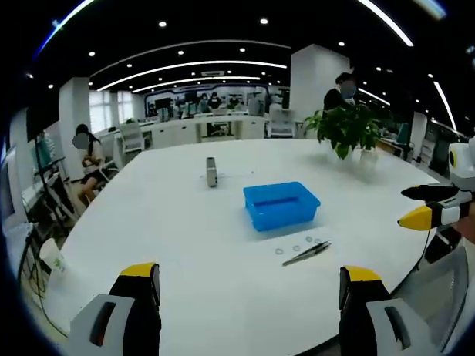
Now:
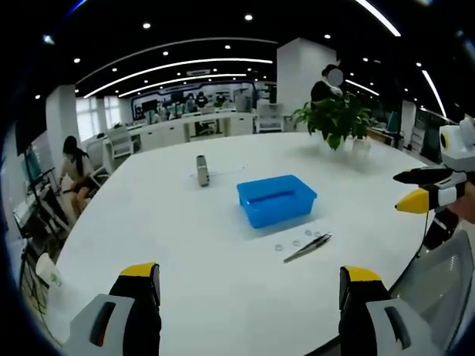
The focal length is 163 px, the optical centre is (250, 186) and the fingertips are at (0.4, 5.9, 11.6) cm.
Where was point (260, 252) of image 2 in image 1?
[262, 255]
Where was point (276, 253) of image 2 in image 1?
[276, 256]
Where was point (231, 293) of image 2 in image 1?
[231, 292]
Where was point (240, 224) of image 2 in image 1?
[244, 227]
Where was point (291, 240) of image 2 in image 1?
[292, 244]
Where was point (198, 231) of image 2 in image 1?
[204, 231]
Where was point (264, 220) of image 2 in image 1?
[267, 224]
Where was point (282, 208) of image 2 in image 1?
[286, 213]
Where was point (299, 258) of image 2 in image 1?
[297, 262]
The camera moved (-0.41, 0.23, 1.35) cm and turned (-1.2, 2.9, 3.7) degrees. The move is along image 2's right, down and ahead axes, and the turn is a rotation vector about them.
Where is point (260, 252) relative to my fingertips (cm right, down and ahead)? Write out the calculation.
Same point in image 1: (262, 255)
Lens distortion: small
Corrected for the turn = (262, 255) rotated by (1.2, -2.9, -3.7) degrees = (258, 250)
Parallax in x = 258 - 260 = -2 px, too small to triangulate
Estimated depth ~ 29.2 cm
Right of the camera ~ 1.8 cm
Down from the camera ~ 12.4 cm
Offset = (right, down, depth) - fingertips = (1.8, 12.4, 29.2) - (0.4, 5.9, 11.6) = (1.4, 6.5, 17.6) cm
If I closed now, would that point be between the fingertips? no
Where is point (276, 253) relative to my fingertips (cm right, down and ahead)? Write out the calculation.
Same point in image 1: (276, 256)
Lens distortion: small
Corrected for the turn = (276, 256) rotated by (1.2, -2.9, -3.7) degrees = (272, 250)
Parallax in x = 272 - 276 = -4 px, too small to triangulate
Estimated depth ~ 28.8 cm
Right of the camera ~ 4.8 cm
Down from the camera ~ 12.5 cm
Offset = (right, down, depth) - fingertips = (4.8, 12.5, 28.8) - (0.4, 5.9, 11.6) = (4.4, 6.6, 17.2) cm
If I closed now, would that point be between the fingertips? no
